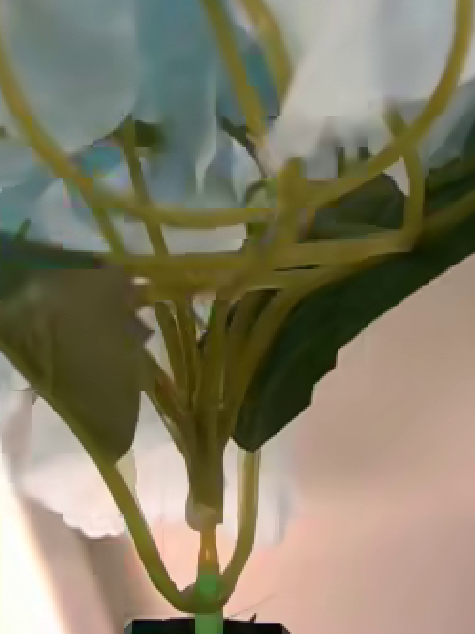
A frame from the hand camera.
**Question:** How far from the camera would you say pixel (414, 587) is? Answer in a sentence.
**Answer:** The distance between the lens and pixel (414, 587) is 25.3 centimetres.

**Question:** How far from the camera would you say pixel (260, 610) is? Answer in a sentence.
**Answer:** The distance between the lens and pixel (260, 610) is 25.7 centimetres.

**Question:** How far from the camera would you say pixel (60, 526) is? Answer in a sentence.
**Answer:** The distance between the lens and pixel (60, 526) is 24.6 centimetres.

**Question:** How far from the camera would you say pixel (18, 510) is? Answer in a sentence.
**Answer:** The distance between the lens and pixel (18, 510) is 24.8 centimetres.

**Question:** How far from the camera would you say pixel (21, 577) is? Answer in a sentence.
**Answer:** The distance between the lens and pixel (21, 577) is 25.3 centimetres.

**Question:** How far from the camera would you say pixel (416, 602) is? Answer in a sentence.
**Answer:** The distance between the lens and pixel (416, 602) is 25.4 centimetres.

